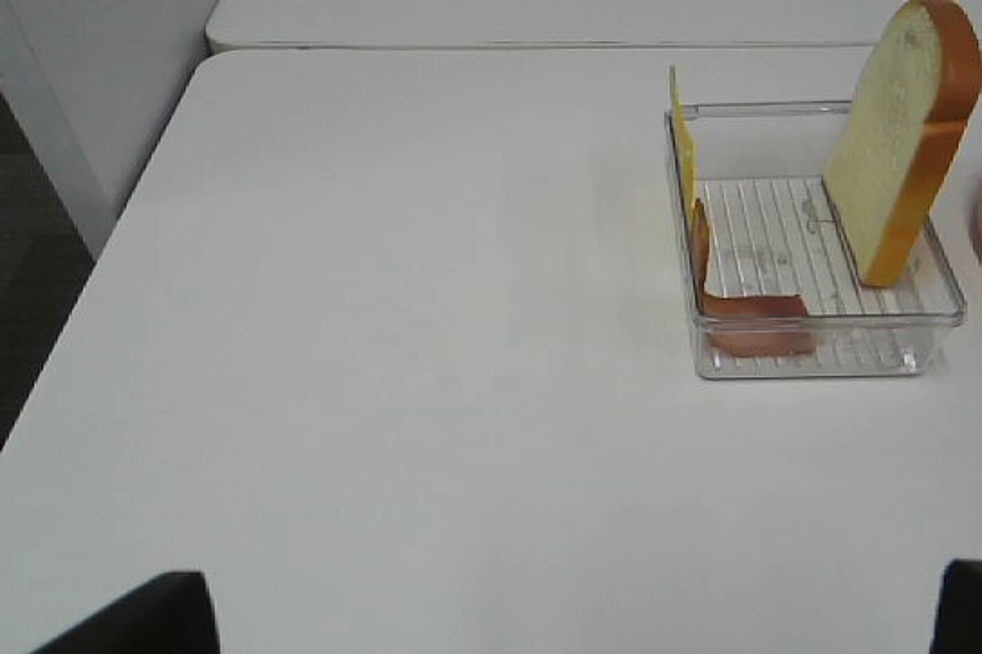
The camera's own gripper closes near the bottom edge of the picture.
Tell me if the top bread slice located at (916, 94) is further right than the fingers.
Yes
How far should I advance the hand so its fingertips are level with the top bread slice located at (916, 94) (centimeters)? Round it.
37
